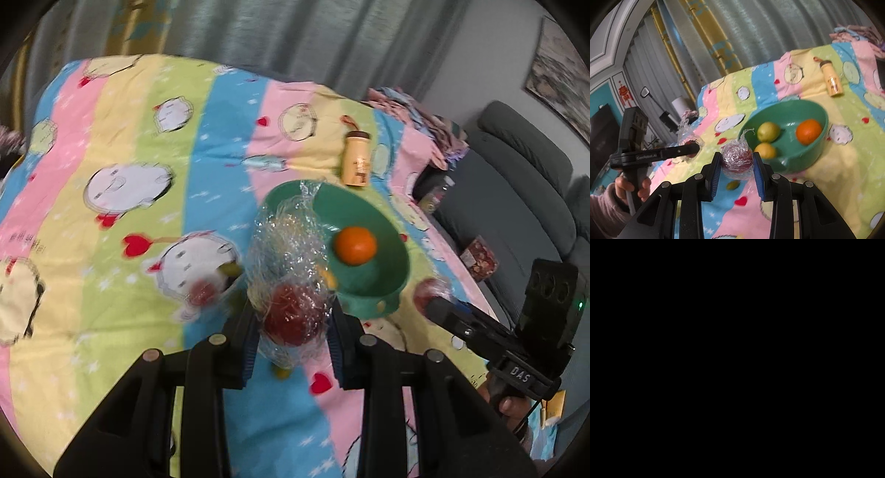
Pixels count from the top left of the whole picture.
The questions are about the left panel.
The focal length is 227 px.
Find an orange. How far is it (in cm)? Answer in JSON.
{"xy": [355, 245], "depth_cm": 31.2}
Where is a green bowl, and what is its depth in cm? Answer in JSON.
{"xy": [388, 251], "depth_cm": 31.9}
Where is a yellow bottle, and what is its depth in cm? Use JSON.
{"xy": [356, 158], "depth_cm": 50.4}
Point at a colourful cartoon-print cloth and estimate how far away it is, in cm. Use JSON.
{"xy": [111, 257], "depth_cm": 20.5}
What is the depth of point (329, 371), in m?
0.212
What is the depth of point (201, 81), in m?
0.348
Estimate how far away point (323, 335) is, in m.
0.104
